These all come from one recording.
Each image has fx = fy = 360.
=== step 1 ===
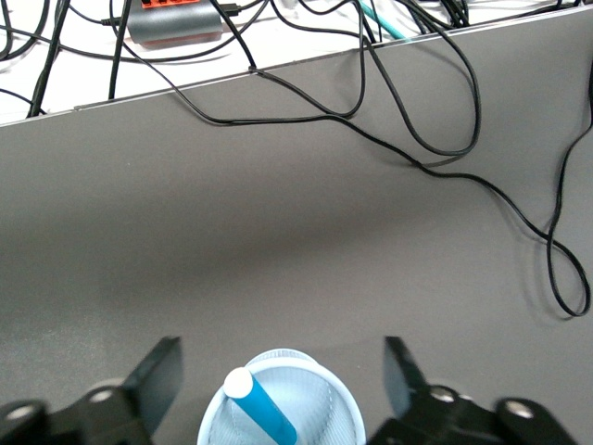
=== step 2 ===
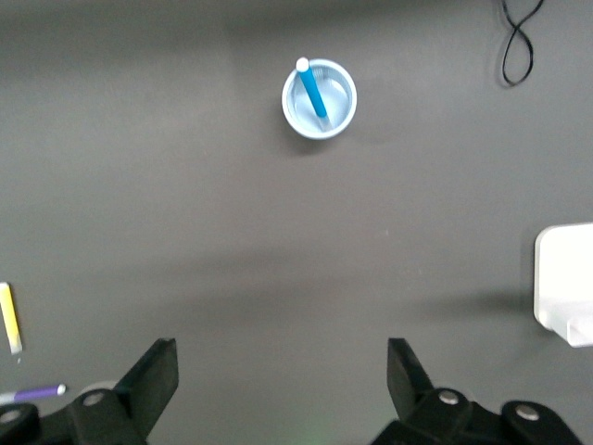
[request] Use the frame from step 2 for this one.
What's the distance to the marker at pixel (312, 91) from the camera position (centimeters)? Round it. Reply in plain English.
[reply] Roughly 44 cm.
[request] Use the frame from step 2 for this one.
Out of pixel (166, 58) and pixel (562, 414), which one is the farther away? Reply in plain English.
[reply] Pixel (562, 414) is farther.
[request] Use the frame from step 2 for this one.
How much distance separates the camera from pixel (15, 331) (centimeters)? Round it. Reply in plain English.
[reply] Around 64 cm.
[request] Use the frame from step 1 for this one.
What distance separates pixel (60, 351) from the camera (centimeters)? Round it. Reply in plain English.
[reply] Around 35 cm.
